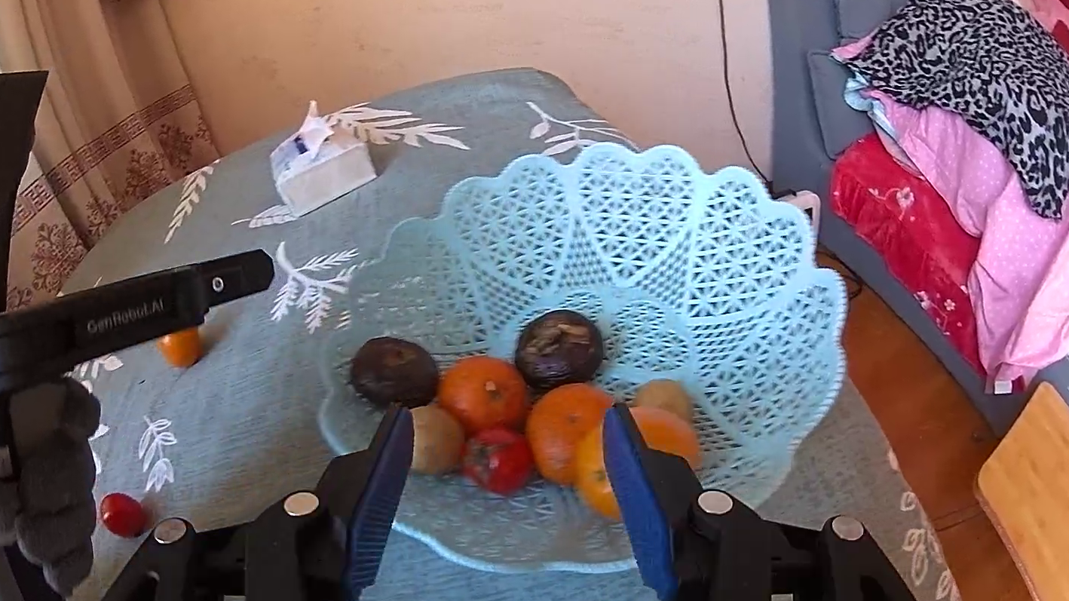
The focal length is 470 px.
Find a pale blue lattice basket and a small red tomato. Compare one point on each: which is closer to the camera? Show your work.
Pale blue lattice basket: at (699, 279), depth ≈ 21.7 cm
Small red tomato: at (498, 459), depth ≈ 15.6 cm
Depths: 15.6 < 21.7
Closer to the camera: small red tomato
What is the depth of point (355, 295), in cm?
21.8
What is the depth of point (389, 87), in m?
1.102
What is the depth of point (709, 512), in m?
0.071
